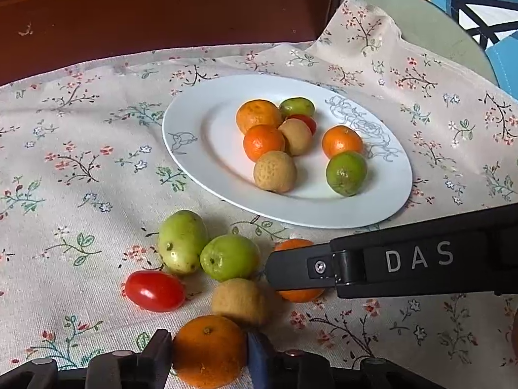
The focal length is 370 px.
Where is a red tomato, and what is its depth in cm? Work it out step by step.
Pixel: (155, 291)
Edge pixels: (123, 285), (186, 297)
Span in the image = sqrt((186 - 123)^2 + (297 - 285)^2) = 64 px
Real span ≈ 3.2 cm
Distance = focal length * real span / span in the image = 370 * 3.2 / 64 = 18.5 cm
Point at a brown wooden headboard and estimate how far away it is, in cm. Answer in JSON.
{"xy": [142, 7], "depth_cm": 31.3}
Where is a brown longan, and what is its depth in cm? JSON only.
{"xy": [241, 303], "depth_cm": 17.1}
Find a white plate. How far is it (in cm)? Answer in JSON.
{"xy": [192, 140], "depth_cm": 26.2}
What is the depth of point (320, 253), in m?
0.141
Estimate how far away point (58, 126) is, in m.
0.282
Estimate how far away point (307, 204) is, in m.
0.232
